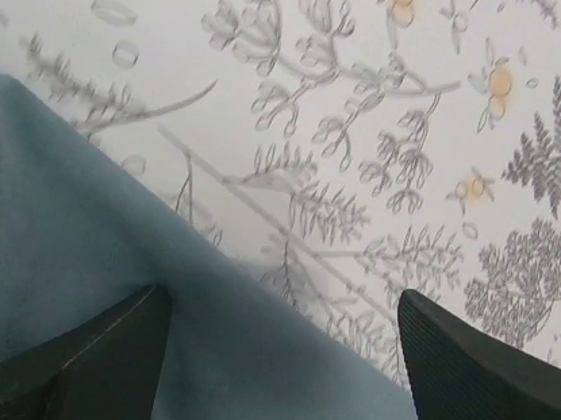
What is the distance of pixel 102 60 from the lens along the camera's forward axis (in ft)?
0.47

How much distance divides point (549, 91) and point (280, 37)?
0.426ft

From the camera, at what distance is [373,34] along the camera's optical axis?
185 mm

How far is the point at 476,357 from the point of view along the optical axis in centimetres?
9.1

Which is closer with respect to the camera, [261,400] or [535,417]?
[535,417]

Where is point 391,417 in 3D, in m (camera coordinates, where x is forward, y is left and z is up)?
(0.187, -0.040, -0.075)

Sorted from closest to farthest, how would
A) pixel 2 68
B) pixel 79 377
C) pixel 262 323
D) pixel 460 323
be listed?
pixel 79 377 < pixel 460 323 < pixel 2 68 < pixel 262 323

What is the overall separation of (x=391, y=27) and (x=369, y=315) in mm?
102

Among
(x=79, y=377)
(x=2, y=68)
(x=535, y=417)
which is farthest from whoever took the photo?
(x=2, y=68)

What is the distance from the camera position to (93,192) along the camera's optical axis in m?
0.14

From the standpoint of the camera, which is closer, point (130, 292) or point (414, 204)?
point (130, 292)

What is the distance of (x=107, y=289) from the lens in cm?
14.0

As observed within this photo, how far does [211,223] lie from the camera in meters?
0.16

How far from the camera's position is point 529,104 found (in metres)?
0.22

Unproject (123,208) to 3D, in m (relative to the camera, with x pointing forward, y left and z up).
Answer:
(0.139, 0.041, 0.000)

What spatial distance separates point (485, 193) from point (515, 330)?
6.2cm

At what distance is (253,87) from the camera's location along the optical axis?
0.542 feet

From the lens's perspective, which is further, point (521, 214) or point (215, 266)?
point (521, 214)

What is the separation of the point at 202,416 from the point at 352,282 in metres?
0.07

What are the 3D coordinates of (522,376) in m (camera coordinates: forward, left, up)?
(0.082, -0.038, -0.026)

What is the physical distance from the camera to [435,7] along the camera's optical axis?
0.648 feet

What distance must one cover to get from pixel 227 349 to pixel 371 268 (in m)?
0.06

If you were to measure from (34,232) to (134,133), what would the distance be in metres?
0.04
